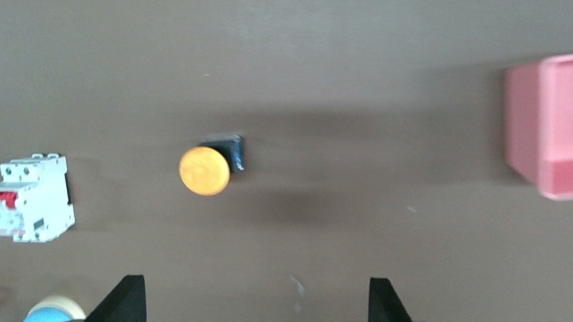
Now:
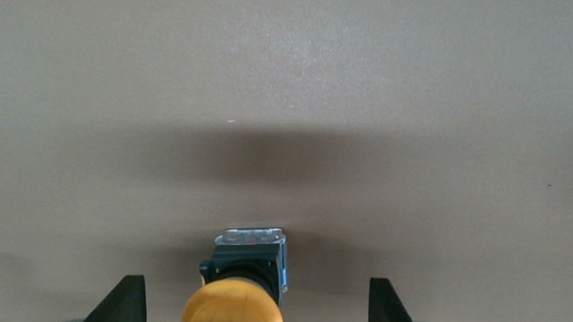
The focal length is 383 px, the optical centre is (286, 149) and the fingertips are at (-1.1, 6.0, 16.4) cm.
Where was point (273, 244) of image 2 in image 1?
[230, 141]
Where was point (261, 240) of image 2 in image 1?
[225, 139]
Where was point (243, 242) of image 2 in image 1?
[216, 140]
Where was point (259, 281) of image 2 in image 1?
[219, 152]
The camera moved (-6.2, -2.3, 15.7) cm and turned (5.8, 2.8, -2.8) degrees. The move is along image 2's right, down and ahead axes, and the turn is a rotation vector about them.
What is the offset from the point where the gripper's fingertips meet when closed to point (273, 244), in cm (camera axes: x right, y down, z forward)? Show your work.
Match in image 1: (230, 141)
Lens distortion: small
With the camera's turn undone = (230, 141) rotated by (-5.8, -2.8, 2.8) degrees = (210, 177)
Disparity in y = 177 - 244 = -67 px
Pixels from centre = 177 - 149 = 28 px
Depth = (focal length * move down - pixels from centre * move ahead) / disparity = (383 * (-2.3) - 28 * 15.7) / (-67) = (-880.9 - 439.6) / (-67) = -1320.5 / (-67) = 19.7 cm
Right of the camera = (x - centre x) * depth / focal length = (273 - 286) * 19.7 / 383 = -0.7 cm
Down from the camera = (y - centre y) * depth / focal length = (244 - 149) * 19.7 / 383 = 4.9 cm
Offset = (right, down, depth) - fingertips = (-0.7, 4.9, 19.7) - (-1.1, 6.0, 16.4) = (0.4, -1.1, 3.3) cm
Between the fingers? no
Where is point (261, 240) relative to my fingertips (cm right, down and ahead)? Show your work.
Match in image 1: (225, 139)
Lens distortion: small
With the camera's turn undone = (225, 139) rotated by (-5.8, -2.8, 2.8) degrees = (205, 174)
Disparity in y = 174 - 240 = -66 px
Pixels from centre = 174 - 149 = 25 px
Depth = (focal length * move down - pixels from centre * move ahead) / disparity = (383 * (-2.3) - 25 * 15.7) / (-66) = (-880.9 - 392.5) / (-66) = -1273.4 / (-66) = 19.3 cm
Right of the camera = (x - centre x) * depth / focal length = (261 - 286) * 19.3 / 383 = -1.3 cm
Down from the camera = (y - centre y) * depth / focal length = (240 - 149) * 19.3 / 383 = 4.6 cm
Offset = (right, down, depth) - fingertips = (-1.3, 4.6, 19.3) - (-1.1, 6.0, 16.4) = (-0.2, -1.4, 2.9) cm
Between the fingers? no
